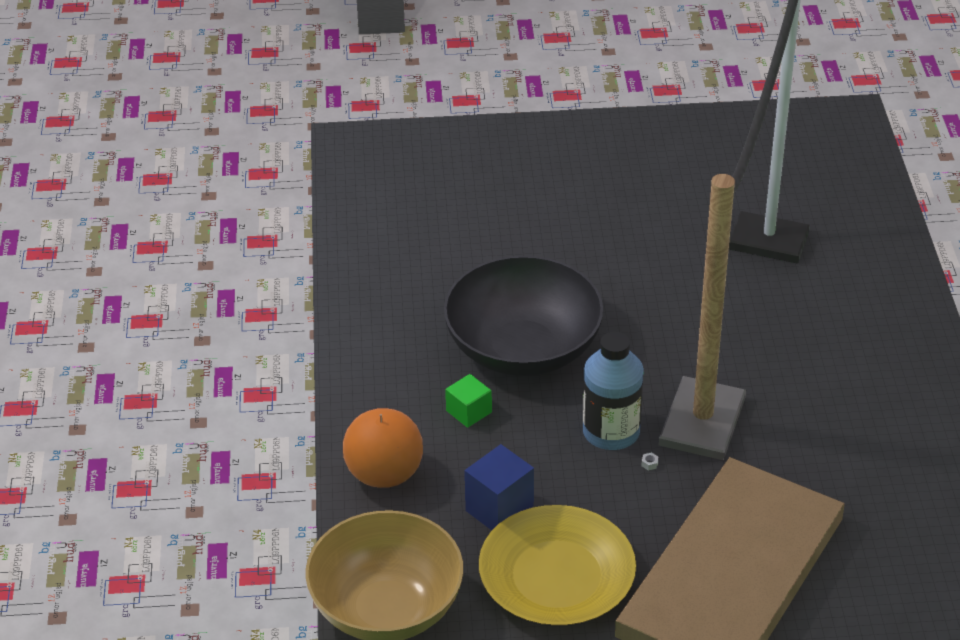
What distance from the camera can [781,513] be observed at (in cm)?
206.9

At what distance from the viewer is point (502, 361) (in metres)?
2.199

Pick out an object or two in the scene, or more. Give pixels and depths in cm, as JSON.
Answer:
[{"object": "box", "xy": [733, 560], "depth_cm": 202.4}, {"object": "block", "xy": [468, 400], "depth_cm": 218.2}]

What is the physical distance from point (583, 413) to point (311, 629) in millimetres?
799

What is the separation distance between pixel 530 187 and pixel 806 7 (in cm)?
159.3

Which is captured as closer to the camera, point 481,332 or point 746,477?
point 746,477

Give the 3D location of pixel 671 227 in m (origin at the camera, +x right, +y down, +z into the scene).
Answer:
(0.229, -0.110, 2.444)

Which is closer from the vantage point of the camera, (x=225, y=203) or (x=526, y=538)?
(x=526, y=538)

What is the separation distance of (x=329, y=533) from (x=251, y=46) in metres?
1.995

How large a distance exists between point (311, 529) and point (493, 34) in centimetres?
127.5

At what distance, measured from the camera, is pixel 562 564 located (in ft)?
6.731

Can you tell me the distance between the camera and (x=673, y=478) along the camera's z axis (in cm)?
214.2

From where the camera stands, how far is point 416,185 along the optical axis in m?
2.510

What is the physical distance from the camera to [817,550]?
6.701ft

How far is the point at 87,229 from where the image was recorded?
346.3 cm

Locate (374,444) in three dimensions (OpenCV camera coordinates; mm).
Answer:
(-108, 127, 2087)

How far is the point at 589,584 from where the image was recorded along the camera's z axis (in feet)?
6.667

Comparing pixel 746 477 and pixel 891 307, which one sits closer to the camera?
pixel 746 477
